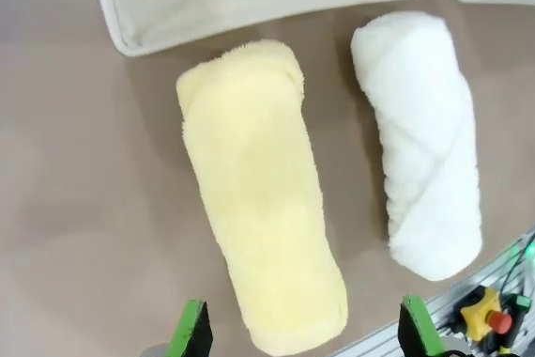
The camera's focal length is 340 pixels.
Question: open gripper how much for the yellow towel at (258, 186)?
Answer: 7.5 cm.

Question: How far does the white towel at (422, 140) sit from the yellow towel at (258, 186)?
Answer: 12.1 cm.

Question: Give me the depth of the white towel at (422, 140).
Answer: 22.7 cm.

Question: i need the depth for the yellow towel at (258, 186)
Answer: 19.5 cm.

